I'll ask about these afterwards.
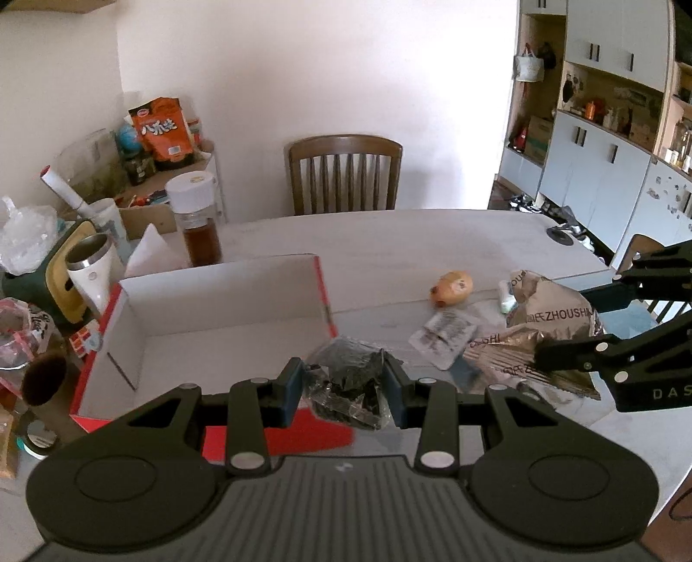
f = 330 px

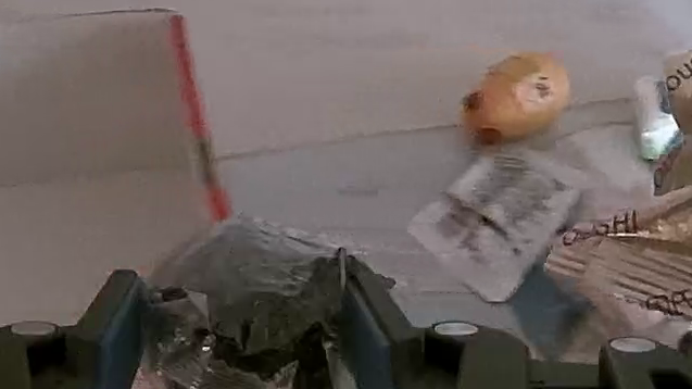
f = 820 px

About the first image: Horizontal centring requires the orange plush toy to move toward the left.
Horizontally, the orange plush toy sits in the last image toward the right.
